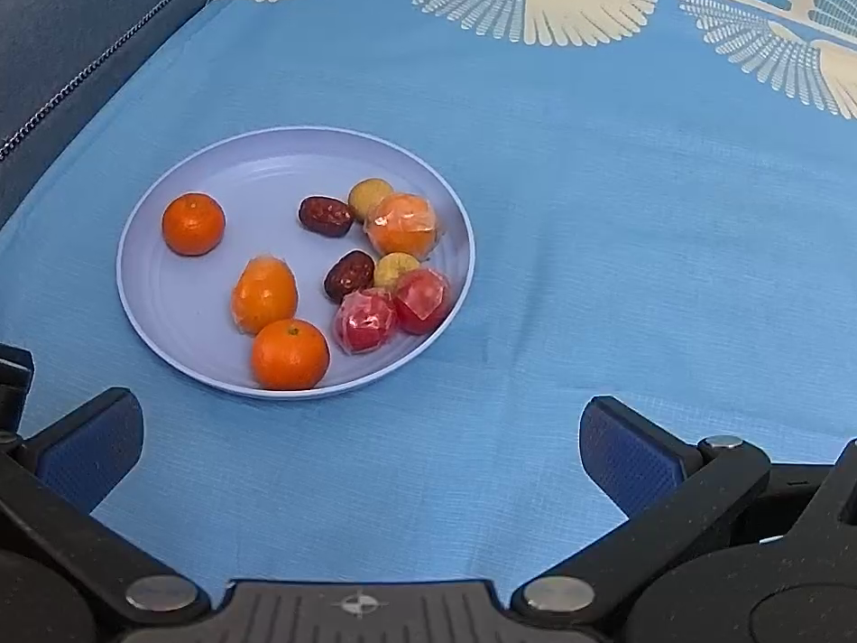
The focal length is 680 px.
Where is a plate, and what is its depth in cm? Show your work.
Pixel: (179, 321)
Endpoints: (115, 262), (474, 262)
Size in pixels = 474 - 115 = 359 px
Actual size ≈ 19.9 cm
Distance from the camera = focal length * actual size / size in pixels = 680 * 19.9 / 359 = 37.7 cm
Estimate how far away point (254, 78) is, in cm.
52.6
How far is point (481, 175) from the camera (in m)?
0.446
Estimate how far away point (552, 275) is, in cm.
38.5
